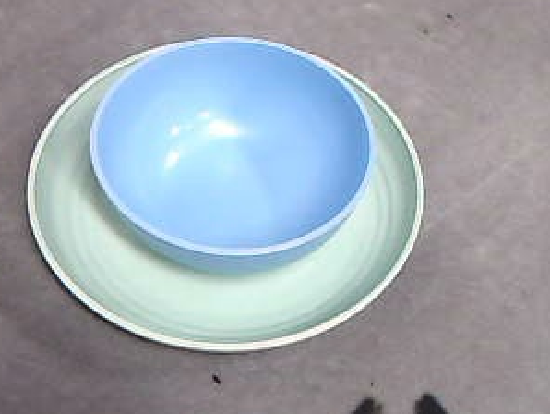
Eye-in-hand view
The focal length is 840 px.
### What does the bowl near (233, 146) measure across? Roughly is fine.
To fit around the bowl near (233, 146), the fingers should spread 136 millimeters.

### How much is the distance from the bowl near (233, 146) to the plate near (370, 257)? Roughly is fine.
The bowl near (233, 146) and the plate near (370, 257) are 103 millimeters apart.

